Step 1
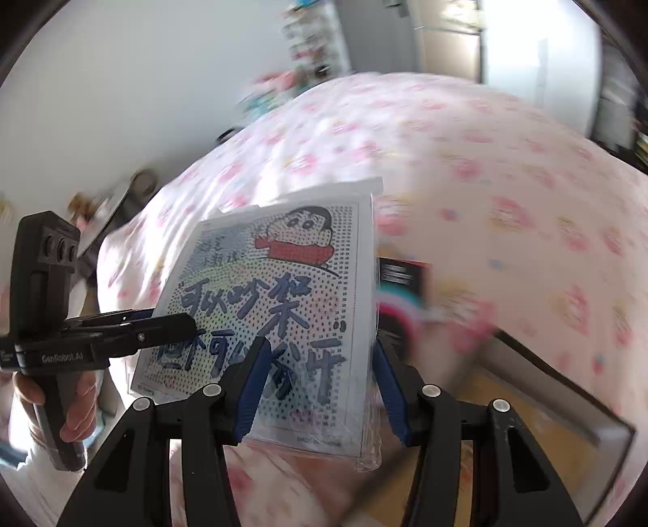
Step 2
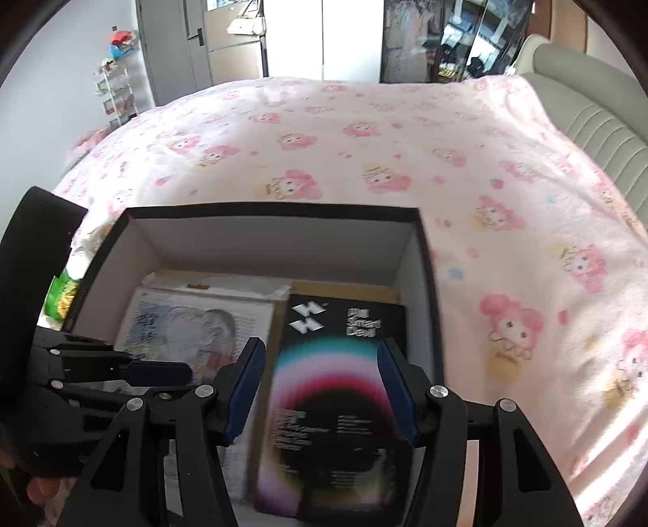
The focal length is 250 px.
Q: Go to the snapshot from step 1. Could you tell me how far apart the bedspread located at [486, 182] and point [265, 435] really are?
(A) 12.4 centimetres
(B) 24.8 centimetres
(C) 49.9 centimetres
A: (C)
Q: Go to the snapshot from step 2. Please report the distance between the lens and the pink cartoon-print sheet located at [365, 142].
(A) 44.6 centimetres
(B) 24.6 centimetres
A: (A)
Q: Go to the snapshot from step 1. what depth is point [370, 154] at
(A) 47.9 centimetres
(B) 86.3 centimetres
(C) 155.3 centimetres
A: (A)
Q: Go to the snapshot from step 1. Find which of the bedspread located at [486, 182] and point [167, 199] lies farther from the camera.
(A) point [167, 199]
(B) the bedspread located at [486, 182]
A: (A)
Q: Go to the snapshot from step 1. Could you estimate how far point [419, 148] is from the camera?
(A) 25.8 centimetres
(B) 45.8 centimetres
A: (B)
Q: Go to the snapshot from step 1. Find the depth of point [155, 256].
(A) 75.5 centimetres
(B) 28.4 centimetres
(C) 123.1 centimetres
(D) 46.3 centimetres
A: (D)
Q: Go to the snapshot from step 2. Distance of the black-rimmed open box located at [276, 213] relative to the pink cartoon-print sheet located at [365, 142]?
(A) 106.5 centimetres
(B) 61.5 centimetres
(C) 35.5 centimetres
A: (C)
